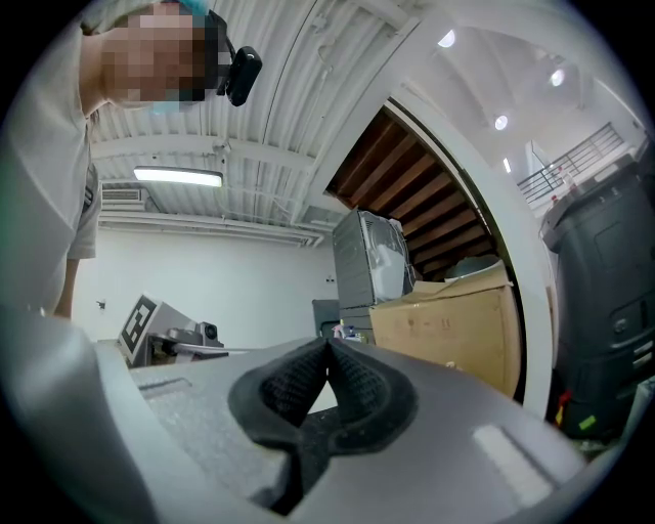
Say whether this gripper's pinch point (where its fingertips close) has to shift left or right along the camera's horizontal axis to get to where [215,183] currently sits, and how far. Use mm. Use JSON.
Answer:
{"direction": "left", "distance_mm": 1327}

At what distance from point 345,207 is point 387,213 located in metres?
0.648

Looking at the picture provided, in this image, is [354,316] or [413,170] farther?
[413,170]

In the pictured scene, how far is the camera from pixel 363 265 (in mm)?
1205

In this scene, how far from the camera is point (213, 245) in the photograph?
2.415 metres

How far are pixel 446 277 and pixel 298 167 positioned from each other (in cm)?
198.9

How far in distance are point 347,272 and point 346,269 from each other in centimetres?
3.1

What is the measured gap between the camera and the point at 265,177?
6.324 feet

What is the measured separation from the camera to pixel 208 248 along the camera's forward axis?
2357mm

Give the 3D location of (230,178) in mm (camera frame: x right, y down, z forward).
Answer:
(-1371, -1167, 1794)

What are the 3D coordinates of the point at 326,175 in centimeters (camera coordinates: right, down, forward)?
(-2.1, -105.9, 174.6)

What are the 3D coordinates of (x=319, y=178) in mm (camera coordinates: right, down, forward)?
(-111, -1039, 1785)

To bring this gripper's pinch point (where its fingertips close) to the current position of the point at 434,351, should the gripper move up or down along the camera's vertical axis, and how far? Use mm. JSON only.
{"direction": "down", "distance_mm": 233}

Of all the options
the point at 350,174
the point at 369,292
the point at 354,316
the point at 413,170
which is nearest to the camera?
the point at 369,292

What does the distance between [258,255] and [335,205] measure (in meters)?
1.661

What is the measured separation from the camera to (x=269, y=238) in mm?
2814

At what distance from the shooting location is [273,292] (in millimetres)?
2619

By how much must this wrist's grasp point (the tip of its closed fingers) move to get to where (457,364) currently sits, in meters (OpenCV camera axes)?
(0.383, 0.247, 0.212)

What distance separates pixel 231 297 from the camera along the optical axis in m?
2.290

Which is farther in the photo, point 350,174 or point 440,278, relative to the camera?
point 440,278

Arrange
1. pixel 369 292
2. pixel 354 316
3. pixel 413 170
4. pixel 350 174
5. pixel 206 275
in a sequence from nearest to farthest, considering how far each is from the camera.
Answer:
pixel 369 292
pixel 354 316
pixel 413 170
pixel 350 174
pixel 206 275

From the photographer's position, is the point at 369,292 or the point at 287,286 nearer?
the point at 369,292

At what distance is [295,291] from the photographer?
279.5cm

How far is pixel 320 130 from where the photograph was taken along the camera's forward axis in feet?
4.585

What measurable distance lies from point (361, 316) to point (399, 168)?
1646 mm

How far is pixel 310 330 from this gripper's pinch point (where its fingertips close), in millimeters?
2826

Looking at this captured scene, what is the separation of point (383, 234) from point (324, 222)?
1488 mm
